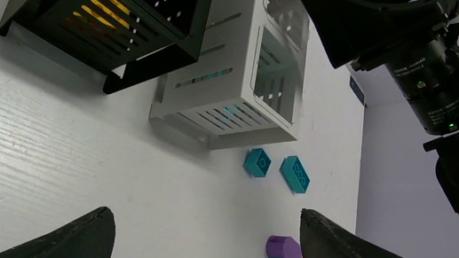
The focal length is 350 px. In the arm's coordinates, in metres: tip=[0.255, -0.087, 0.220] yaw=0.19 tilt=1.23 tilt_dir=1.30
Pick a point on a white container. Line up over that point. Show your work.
White container: pixel (235, 98)
Going straight down, the gripper lands at: (11, 217)
Offset right in the image ≈ 0.131 m
Offset up in the image ≈ 0.106 m
Image right, in the arm's axes = (cos(yaw), sin(yaw)) = (cos(0.19), sin(0.19)) = (0.982, 0.189)
Image up, in the arm's axes = (-sin(yaw), cos(yaw)) = (-0.189, 0.982)
Move = offset right * image right + offset up * image up = 0.131 * (0.982, 0.189) + 0.106 * (-0.189, 0.982) = (0.109, 0.129) m
Target = tip + move = (0.255, -0.087) + (0.109, 0.129) = (0.364, 0.042) m
Distance to move = sqrt(0.109^2 + 0.129^2) = 0.169 m
Lined up before the move (within 0.02 m)? 0.169 >= 0.02, so no
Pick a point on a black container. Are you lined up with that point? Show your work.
Black container: pixel (137, 14)
Going straight down, the gripper lands at: (11, 217)
Offset right in the image ≈ 0.021 m
Offset up in the image ≈ 0.134 m
Image right, in the arm's axes = (cos(yaw), sin(yaw)) = (cos(0.19), sin(0.19)) = (0.982, 0.189)
Image up, in the arm's axes = (-sin(yaw), cos(yaw)) = (-0.189, 0.982)
Move = offset right * image right + offset up * image up = 0.021 * (0.982, 0.189) + 0.134 * (-0.189, 0.982) = (-0.005, 0.136) m
Target = tip + move = (0.255, -0.087) + (-0.005, 0.136) = (0.250, 0.049) m
Distance to move = sqrt((-0.005)^2 + 0.136^2) = 0.136 m
Lined up (within 0.02 m)? 0.136 >= 0.02, so no
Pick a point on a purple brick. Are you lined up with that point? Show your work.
Purple brick: pixel (280, 246)
Going straight down, the gripper lands at: (11, 217)
Offset right in the image ≈ 0.373 m
Offset up in the image ≈ -0.043 m
Image right, in the arm's axes = (cos(yaw), sin(yaw)) = (cos(0.19), sin(0.19)) = (0.982, 0.189)
Image up, in the arm's axes = (-sin(yaw), cos(yaw)) = (-0.189, 0.982)
Move = offset right * image right + offset up * image up = 0.373 * (0.982, 0.189) + (-0.043) * (-0.189, 0.982) = (0.374, 0.028) m
Target = tip + move = (0.255, -0.087) + (0.374, 0.028) = (0.629, -0.059) m
Distance to move = sqrt(0.374^2 + 0.028^2) = 0.375 m
Lined up (within 0.02 m)? 0.375 >= 0.02, so no
